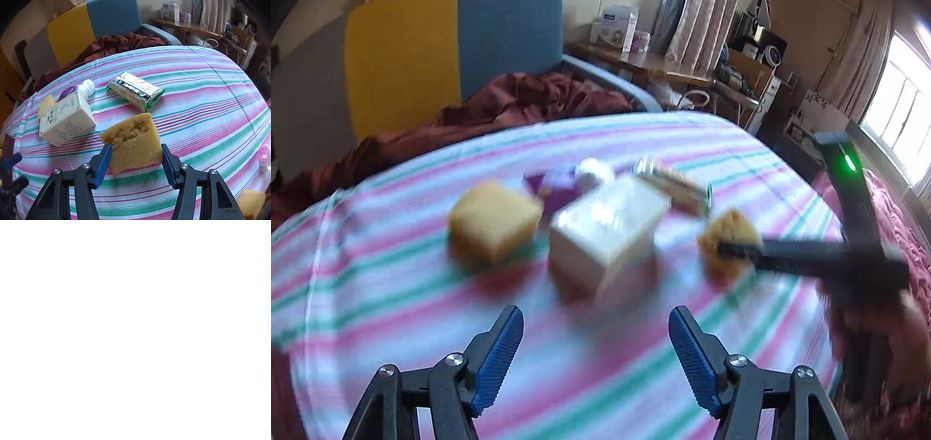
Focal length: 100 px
In this photo, of the dark red blanket at 118,44 and the striped cloth at 203,105, the more distant one is the dark red blanket.
In this photo, of the white box at 66,118 and the pale yellow sponge at 46,105, the more distant one is the pale yellow sponge.
In this photo, of the brown sponge at 135,138 and the white wad at 87,88, the more distant one is the white wad.
